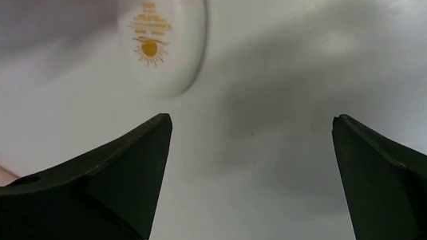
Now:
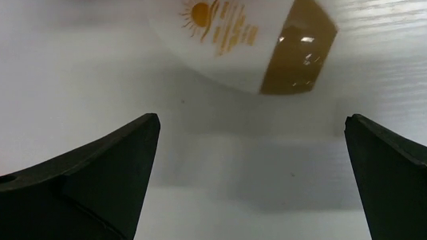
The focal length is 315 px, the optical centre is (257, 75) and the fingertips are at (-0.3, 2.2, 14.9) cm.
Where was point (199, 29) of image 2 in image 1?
[150, 58]
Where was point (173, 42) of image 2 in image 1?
[137, 73]
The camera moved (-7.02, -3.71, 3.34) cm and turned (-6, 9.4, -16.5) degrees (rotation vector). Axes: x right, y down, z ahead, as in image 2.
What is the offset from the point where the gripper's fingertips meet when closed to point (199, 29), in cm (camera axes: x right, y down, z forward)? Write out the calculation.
In image 1: (150, 58)
Lens distortion: small
With the camera's turn undone = (150, 58) rotated by (6, -9.4, 16.5) degrees = (102, -18)
Shift in x = 102 - 199 = -97 px
Pixels from centre = 102 - 257 = -155 px
Depth = (focal length * move right - pixels from centre * move ahead) / shift = (315 * (-7.02) - (-155) * 3.34) / (-97) = (-2211.3 - (-517.7)) / (-97) = -1693.6 / (-97) = 17.5 cm
Right of the camera = (x - centre x) * depth / focal length = (199 - 257) * 17.5 / 315 = -3.2 cm
Down from the camera = (y - centre y) * depth / focal length = (29 - 75) * 17.5 / 315 = -2.6 cm
Offset = (right, down, depth) - fingertips = (-3.2, -2.6, 17.5) - (-0.3, 2.2, 14.9) = (-2.9, -4.8, 2.6) cm
Is that point where the fingertips would close? no
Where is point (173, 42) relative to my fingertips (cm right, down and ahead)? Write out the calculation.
In image 1: (137, 73)
Lens distortion: small
With the camera's turn undone = (137, 73) rotated by (6, -9.4, 16.5) degrees = (83, -6)
Shift in x = 83 - 173 = -90 px
Pixels from centre = 83 - 257 = -174 px
Depth = (focal length * move right - pixels from centre * move ahead) / shift = (315 * (-7.02) - (-174) * 3.34) / (-90) = (-2211.3 - (-581.16)) / (-90) = -1630.14 / (-90) = 18.1 cm
Right of the camera = (x - centre x) * depth / focal length = (173 - 257) * 18.1 / 315 = -4.8 cm
Down from the camera = (y - centre y) * depth / focal length = (42 - 75) * 18.1 / 315 = -1.9 cm
Offset = (right, down, depth) - fingertips = (-4.8, -1.9, 18.1) - (-0.3, 2.2, 14.9) = (-4.5, -4.1, 3.2) cm
Is that point where the fingertips would close? no
